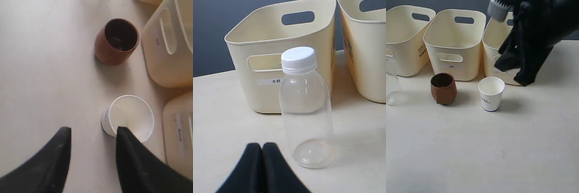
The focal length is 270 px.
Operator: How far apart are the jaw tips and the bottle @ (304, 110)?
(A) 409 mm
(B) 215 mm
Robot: B
